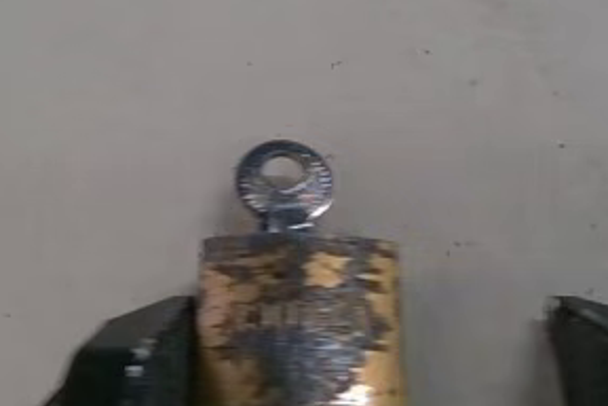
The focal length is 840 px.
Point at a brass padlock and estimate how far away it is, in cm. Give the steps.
Position in the image: (300, 309)
Edge pixels: (200, 379), (401, 368)
Size in the image = sqrt((401 - 200)**2 + (379 - 368)**2) = 201 px
True size ~ 2.2 cm
Distance from the camera = focal length * true size / size in the image = 840 * 2.2 / 201 = 9.2 cm
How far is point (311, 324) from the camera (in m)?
0.09
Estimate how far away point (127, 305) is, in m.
0.11
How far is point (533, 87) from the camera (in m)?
0.12
